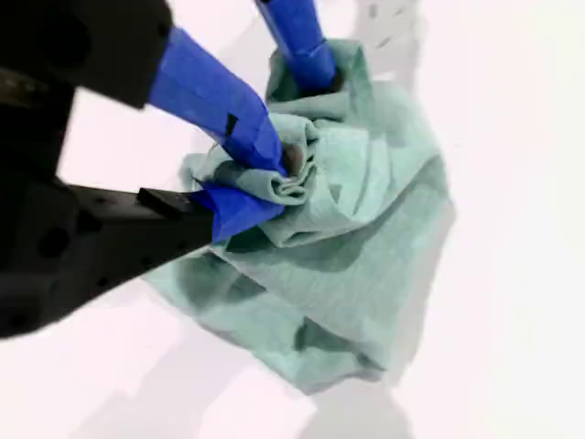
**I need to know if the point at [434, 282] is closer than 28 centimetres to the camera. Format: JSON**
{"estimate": true}

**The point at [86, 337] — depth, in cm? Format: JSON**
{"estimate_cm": 25.6}

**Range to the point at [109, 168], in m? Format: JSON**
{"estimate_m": 0.285}

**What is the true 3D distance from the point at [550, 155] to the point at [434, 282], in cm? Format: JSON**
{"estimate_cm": 5.6}

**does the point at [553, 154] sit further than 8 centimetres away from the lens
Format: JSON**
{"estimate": true}

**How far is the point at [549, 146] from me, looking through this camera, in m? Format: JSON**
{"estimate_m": 0.115}

